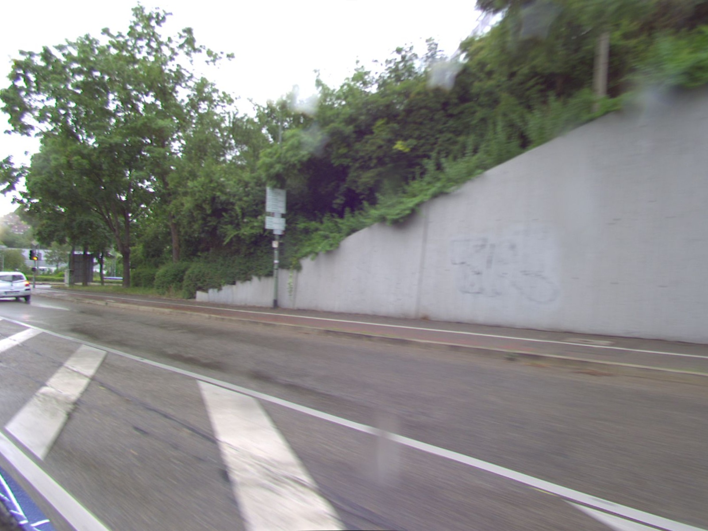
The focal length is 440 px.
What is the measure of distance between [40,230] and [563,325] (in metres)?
35.4

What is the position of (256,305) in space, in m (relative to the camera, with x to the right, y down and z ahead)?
(-3.59, 1.42, 16.22)

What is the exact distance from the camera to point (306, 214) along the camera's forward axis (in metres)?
16.9

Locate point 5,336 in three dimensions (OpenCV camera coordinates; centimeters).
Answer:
(-844, 166, 1072)

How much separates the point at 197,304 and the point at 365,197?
30.8 ft

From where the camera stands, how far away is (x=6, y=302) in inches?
841

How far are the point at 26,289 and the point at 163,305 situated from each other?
8219 mm

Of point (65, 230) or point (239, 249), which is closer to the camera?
point (239, 249)

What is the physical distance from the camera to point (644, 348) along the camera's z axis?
769cm

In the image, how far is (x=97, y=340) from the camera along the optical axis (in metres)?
9.93

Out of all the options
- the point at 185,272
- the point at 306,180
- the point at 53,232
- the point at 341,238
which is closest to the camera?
the point at 341,238

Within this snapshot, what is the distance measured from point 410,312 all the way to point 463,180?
3499 millimetres

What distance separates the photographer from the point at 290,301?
1489 cm

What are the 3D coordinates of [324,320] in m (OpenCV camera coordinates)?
(-0.82, 1.49, 12.44)

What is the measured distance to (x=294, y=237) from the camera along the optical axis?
15369mm

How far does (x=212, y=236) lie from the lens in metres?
18.2

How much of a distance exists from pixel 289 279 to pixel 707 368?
443 inches

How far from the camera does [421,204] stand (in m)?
11.5

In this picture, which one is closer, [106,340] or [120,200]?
[106,340]

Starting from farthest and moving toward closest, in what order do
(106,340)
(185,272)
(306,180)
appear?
(185,272) > (306,180) > (106,340)

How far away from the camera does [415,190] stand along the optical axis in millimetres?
12977

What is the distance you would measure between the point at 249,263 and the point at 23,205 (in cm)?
1971

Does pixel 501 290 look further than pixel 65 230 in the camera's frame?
No
